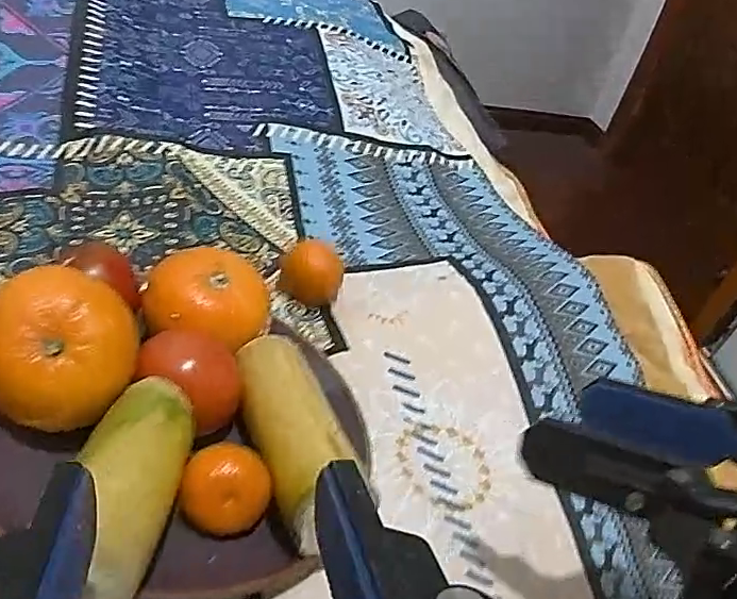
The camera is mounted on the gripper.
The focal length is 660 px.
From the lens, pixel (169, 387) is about 25 centimetres away.
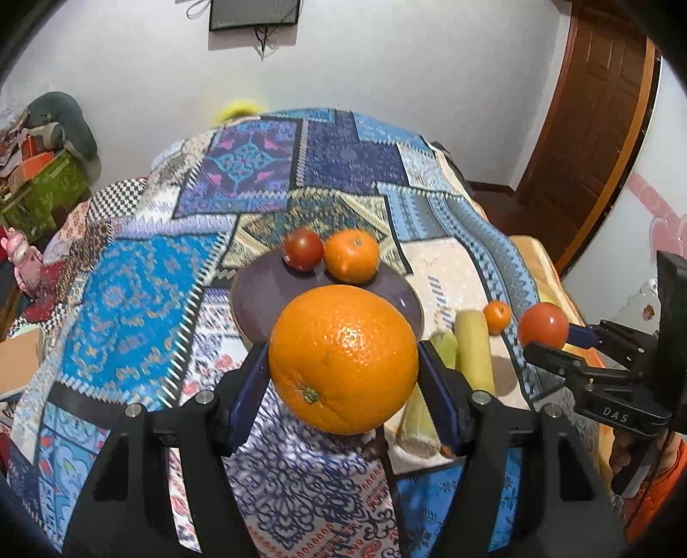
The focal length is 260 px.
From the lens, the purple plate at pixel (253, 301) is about 25 centimetres away.
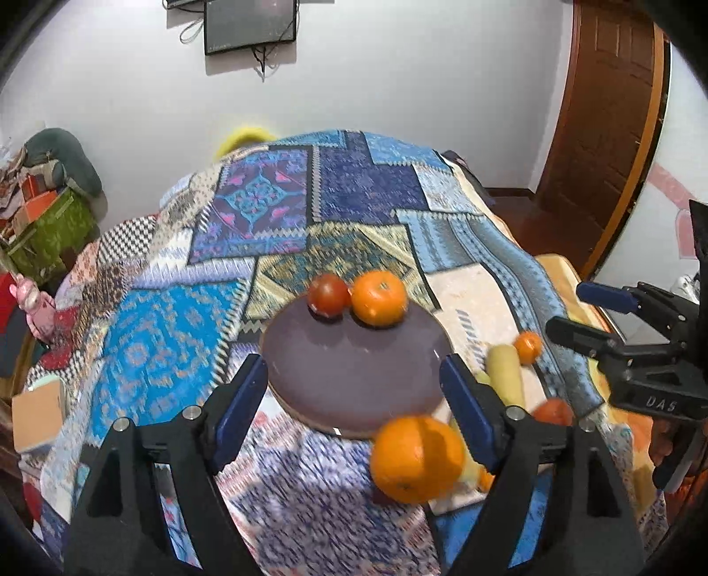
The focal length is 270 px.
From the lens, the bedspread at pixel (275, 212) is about 43 centimetres away.
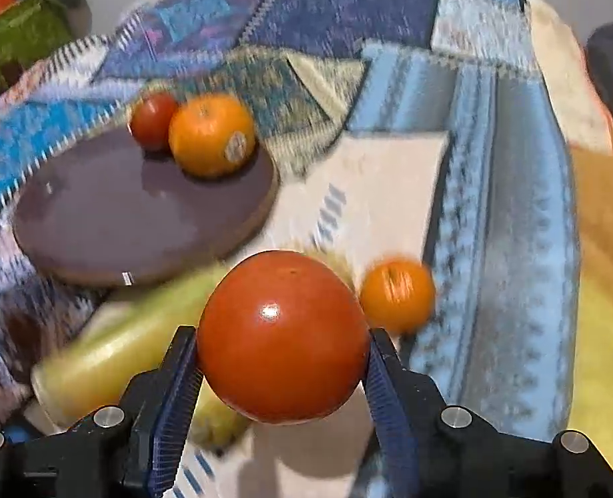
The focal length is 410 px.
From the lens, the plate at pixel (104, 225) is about 26 centimetres away.
